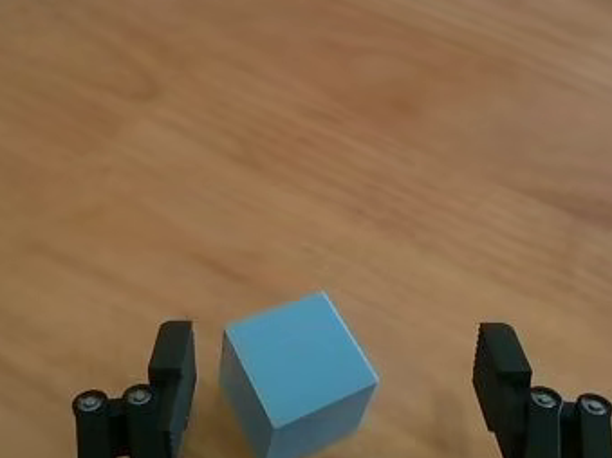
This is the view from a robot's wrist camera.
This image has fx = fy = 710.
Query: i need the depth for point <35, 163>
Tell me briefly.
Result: Depth: 10.0 inches.
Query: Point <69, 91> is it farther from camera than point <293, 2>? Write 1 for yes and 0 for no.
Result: 0
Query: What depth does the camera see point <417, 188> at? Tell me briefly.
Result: That's 10.6 inches.
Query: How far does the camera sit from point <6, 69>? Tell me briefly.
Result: It's about 11.2 inches away.
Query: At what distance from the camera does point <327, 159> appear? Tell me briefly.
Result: The depth is 10.7 inches.
